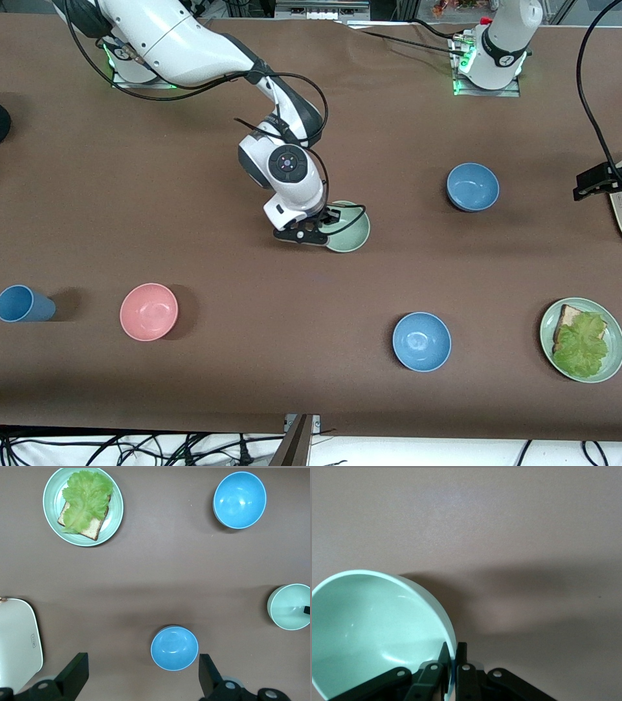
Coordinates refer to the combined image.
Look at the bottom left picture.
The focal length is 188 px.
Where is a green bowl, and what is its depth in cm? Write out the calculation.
Position in the image: (290, 606)
Edges: (288, 584), (288, 630)
Span in pixels = 630 − 584 = 46 px
True span ≈ 13.4 cm
Distance from the camera = focal length × true span ÷ span in pixels = 188 × 13.4 ÷ 46 = 54.8 cm
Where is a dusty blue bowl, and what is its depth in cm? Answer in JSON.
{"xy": [174, 647], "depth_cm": 57.0}
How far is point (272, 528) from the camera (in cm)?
52.3
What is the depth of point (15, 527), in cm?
49.0
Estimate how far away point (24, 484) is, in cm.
47.2
